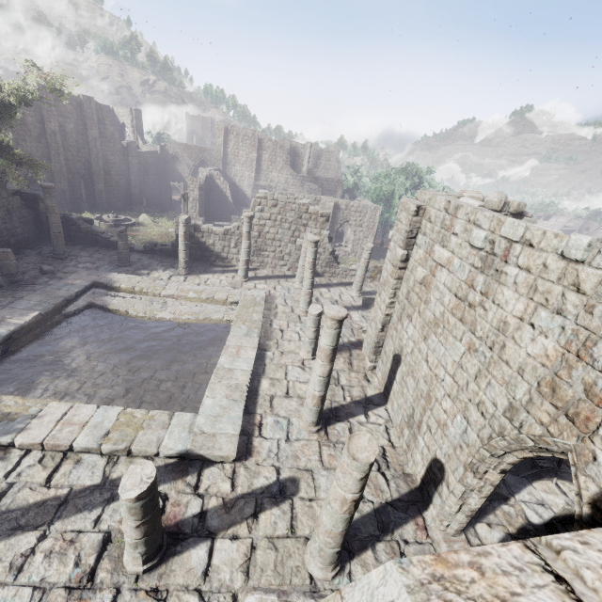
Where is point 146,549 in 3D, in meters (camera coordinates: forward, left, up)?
(5.29, 2.72, -4.37)

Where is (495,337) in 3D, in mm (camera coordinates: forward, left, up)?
(6020, -3884, -724)

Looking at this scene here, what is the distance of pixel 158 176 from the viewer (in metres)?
45.1

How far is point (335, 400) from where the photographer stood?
1038 centimetres

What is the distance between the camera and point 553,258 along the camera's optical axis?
499cm

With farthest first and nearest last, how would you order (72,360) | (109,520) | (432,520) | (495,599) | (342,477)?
(72,360), (432,520), (109,520), (342,477), (495,599)

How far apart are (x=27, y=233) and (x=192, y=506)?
19.6m

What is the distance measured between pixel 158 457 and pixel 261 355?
5124mm

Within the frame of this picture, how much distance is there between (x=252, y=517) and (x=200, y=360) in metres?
6.05

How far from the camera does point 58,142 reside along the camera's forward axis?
3266 cm

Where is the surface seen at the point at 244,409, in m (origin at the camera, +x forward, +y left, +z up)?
(9.08, 1.72, -3.28)

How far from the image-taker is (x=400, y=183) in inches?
1521

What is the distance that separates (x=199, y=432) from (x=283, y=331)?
631cm

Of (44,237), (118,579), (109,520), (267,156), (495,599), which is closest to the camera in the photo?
(495,599)

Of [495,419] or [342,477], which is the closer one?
[342,477]

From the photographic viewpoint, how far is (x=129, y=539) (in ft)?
16.8

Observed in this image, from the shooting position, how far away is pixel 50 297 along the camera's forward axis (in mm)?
12477

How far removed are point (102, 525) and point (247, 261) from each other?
13426 millimetres

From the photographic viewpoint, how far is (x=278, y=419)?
9203 mm

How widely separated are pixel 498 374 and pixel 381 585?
5.98 metres

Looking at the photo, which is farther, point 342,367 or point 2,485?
point 342,367

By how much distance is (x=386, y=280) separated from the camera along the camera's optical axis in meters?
11.0

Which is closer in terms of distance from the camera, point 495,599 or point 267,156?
point 495,599
